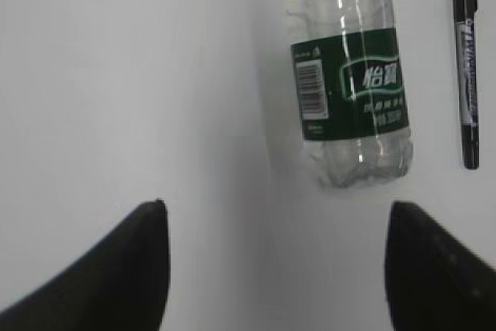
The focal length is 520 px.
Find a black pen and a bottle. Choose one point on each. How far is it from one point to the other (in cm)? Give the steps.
Black pen: at (465, 0), depth ≈ 31.4 cm
Bottle: at (341, 32), depth ≈ 26.2 cm
Gap across the image ≈ 8.6 cm
Depth gap = 31.4 - 26.2 = 5.2 cm
Straight-line distance = √(gap across the image² + depth gap²) = √(8.6² + 5.2²) = 10.0 cm
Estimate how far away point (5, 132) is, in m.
0.30
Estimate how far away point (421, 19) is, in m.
0.32
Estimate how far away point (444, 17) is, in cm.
32.4
